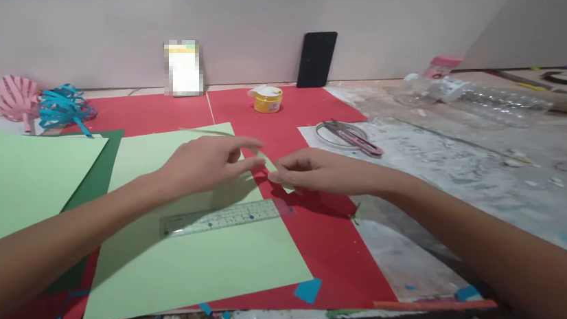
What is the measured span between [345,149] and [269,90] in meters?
0.202

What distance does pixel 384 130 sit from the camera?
18.42 inches

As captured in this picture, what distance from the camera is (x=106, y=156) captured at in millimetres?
288

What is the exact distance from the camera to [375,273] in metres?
0.273

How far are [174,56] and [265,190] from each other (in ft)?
1.337

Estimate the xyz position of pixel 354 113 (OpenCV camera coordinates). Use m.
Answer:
(0.140, -0.128, 0.497)

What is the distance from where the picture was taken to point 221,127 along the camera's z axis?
1.199 feet

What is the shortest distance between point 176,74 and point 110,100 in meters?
0.186

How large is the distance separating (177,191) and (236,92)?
40.5cm

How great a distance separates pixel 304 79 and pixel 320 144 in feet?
0.858

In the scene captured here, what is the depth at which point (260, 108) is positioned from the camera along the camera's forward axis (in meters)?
0.446

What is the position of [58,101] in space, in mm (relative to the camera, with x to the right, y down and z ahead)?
(-452, -148, 318)

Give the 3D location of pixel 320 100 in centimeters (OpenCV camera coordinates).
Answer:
(8.3, -17.7, 52.1)

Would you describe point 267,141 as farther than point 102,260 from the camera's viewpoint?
Yes

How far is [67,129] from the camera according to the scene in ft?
1.049

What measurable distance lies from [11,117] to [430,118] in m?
0.846

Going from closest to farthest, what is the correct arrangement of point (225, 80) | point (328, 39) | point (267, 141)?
point (267, 141), point (328, 39), point (225, 80)

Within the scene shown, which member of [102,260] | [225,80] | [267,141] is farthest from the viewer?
[225,80]

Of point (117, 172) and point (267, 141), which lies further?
point (267, 141)

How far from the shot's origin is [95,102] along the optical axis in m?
0.391

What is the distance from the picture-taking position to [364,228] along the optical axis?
0.306 metres

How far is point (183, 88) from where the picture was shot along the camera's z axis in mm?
429
